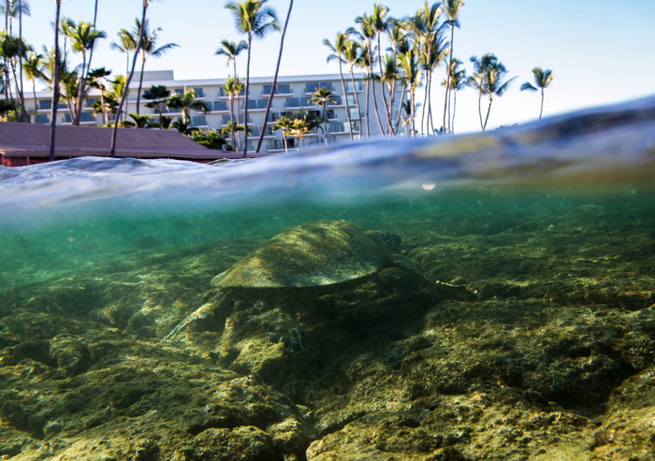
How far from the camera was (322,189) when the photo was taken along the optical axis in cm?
873

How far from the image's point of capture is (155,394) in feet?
13.4

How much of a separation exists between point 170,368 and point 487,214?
33.7 feet

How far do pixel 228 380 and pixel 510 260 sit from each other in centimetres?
465

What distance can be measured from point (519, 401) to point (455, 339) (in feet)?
3.40

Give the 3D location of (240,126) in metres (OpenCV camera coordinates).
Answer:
(-10.93, -13.11, 54.75)

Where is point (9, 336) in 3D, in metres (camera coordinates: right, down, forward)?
(-4.03, 1.34, 5.50)

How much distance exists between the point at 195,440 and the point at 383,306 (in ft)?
8.97

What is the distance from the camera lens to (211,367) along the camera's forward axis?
4809 millimetres

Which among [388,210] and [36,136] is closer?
[388,210]

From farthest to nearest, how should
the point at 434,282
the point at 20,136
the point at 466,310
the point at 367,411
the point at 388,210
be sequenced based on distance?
the point at 20,136
the point at 388,210
the point at 434,282
the point at 466,310
the point at 367,411

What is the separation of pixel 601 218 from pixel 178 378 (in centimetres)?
1077

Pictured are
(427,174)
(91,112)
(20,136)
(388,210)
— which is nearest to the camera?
(427,174)

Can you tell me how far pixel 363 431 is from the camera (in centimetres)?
340

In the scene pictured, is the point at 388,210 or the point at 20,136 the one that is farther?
the point at 20,136

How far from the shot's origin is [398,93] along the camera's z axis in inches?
2544

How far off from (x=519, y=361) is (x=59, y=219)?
11.0 metres

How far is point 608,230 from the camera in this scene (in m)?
8.69

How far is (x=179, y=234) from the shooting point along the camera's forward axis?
14.7 metres

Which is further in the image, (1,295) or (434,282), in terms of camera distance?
(1,295)

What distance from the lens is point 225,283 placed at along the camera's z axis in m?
6.00

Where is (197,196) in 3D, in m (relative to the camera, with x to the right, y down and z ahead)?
(-2.75, -0.71, 9.20)

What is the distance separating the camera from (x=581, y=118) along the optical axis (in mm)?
5375
